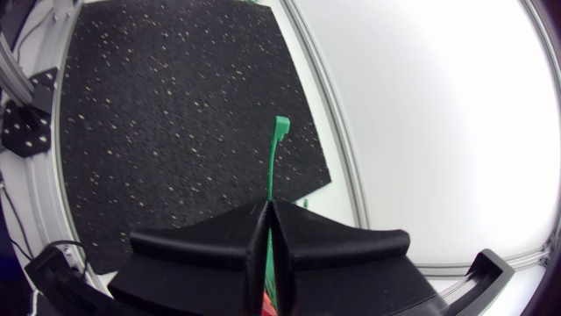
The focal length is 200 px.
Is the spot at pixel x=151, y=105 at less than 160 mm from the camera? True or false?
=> False.
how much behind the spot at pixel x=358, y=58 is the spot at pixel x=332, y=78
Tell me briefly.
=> 88 mm, approximately.
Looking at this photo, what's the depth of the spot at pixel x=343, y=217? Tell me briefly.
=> 556 mm or so.
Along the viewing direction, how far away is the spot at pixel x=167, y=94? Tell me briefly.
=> That's 328 mm.
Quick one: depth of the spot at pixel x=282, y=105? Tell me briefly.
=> Maybe 481 mm.
